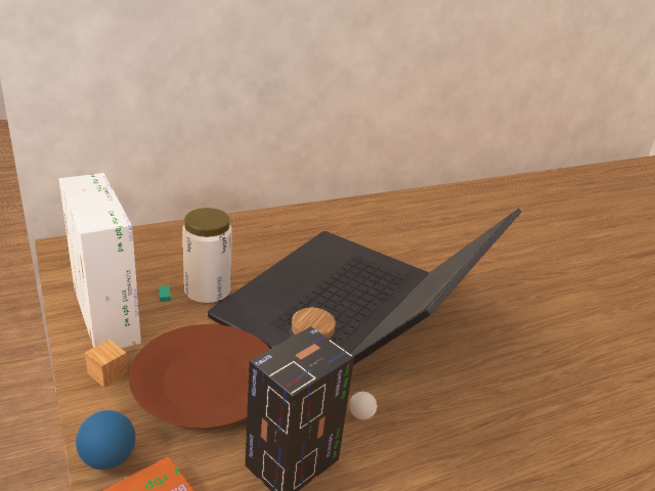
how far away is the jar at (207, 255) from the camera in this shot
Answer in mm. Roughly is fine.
961 mm
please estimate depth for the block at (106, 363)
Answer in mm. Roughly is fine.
820 mm
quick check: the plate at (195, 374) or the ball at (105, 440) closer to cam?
The ball
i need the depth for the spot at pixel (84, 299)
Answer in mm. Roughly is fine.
889 mm
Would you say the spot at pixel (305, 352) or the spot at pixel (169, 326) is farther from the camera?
The spot at pixel (169, 326)
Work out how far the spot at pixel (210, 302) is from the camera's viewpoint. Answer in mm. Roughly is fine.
1008 mm
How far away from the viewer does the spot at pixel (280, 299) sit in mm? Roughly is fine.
1025 mm
